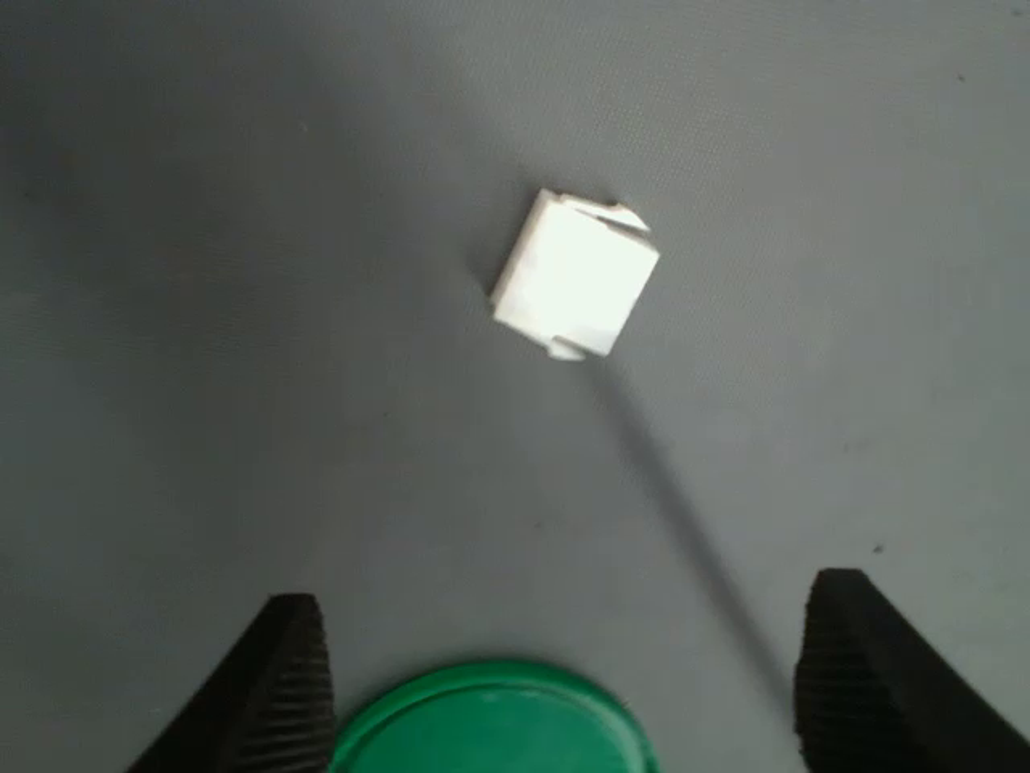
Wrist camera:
Input: Write the position of the white terminal relative to the camera as x, y, z, in millimeters, using the axes x right, y down, z forward.
Output: (12, -22, 180)
Input: Could you estimate the x, y, z coordinates of the green lid relative to the camera? I'd like them in millimeters, and the axes are x right, y down, z forward.
Output: (-8, 77, 228)
